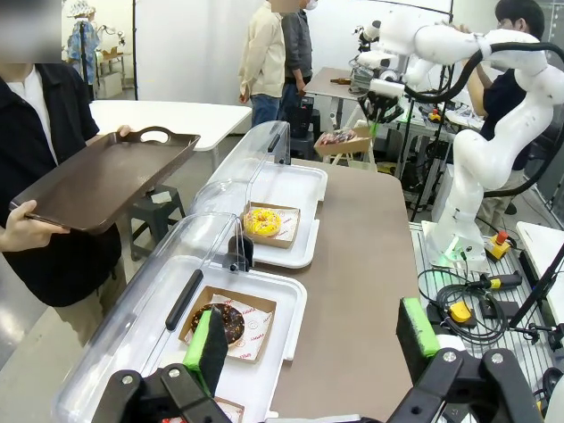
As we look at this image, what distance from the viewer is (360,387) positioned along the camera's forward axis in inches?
18.84

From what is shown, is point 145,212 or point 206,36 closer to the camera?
point 145,212

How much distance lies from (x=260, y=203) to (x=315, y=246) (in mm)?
194

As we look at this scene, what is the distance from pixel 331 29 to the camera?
2.750 metres

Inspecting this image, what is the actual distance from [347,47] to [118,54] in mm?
2474

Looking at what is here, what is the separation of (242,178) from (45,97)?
458mm

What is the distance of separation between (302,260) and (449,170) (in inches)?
77.94

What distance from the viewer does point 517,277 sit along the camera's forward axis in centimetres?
83.9

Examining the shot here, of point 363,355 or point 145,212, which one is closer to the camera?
point 363,355

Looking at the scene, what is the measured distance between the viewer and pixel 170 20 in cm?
246.5

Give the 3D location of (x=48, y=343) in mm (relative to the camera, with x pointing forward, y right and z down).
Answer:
(1329, -1272, 713)

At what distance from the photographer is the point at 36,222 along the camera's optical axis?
400 mm

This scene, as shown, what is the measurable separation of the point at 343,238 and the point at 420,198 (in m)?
2.035

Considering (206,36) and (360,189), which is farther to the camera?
(206,36)

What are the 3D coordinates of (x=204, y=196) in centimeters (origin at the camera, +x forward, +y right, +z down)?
(60.8, -14.8, -2.8)

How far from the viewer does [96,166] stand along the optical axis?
0.577 meters

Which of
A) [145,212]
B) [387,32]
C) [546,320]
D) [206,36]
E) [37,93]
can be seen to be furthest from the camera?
[206,36]

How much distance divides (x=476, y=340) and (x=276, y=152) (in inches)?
31.72

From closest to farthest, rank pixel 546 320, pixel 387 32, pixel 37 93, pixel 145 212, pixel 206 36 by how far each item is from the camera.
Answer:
pixel 37 93, pixel 387 32, pixel 546 320, pixel 145 212, pixel 206 36

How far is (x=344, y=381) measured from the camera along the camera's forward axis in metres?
0.488

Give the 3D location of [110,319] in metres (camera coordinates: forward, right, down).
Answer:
(0.507, -0.312, 0.194)

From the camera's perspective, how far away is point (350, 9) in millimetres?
2591

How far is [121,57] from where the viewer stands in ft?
10.024
